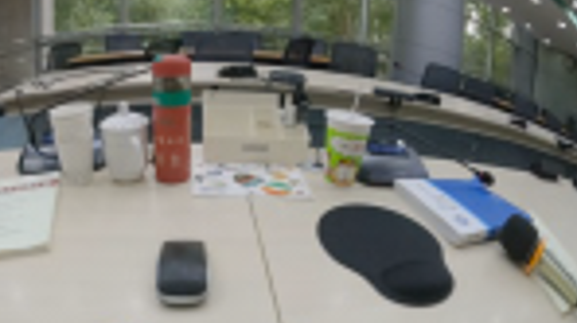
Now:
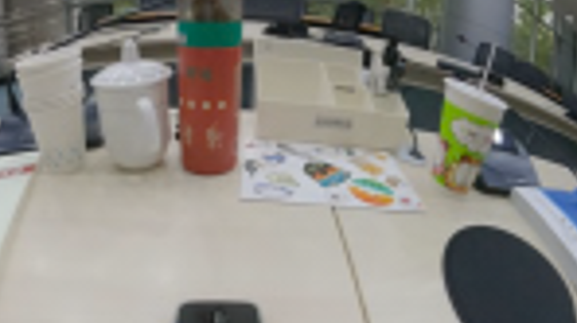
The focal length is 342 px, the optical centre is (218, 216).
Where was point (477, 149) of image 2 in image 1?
[350, 155]
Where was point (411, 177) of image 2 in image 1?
[308, 179]
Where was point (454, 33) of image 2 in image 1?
[403, 56]
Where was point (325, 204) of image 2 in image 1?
[244, 196]
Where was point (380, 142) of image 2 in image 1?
[289, 158]
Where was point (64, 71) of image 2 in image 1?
[82, 120]
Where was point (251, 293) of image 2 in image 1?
[200, 236]
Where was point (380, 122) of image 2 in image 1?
[288, 145]
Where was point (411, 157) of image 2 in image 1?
[314, 167]
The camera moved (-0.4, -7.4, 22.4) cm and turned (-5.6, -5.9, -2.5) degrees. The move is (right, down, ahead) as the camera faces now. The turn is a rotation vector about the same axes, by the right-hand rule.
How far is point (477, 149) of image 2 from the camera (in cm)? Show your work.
In image 1: (350, 155)
Lens distortion: too large to triangulate
Depth by eye ≈ 30.3 cm
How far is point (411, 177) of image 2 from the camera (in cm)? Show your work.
In image 1: (308, 179)
Lens distortion: too large to triangulate
Depth by eye ≈ 39.3 cm
